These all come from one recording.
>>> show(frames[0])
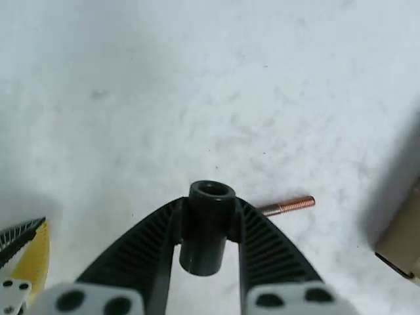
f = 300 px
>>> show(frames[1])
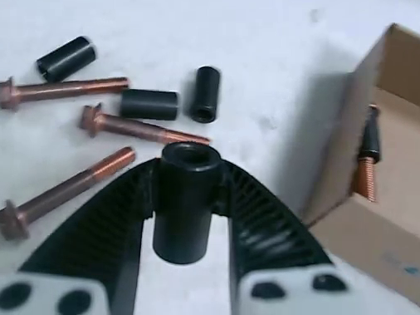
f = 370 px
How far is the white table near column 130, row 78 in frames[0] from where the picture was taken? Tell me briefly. Looks like 0.249 m.
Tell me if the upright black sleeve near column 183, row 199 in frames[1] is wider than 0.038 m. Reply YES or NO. NO.
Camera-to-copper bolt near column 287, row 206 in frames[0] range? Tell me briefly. It's about 0.240 m away.
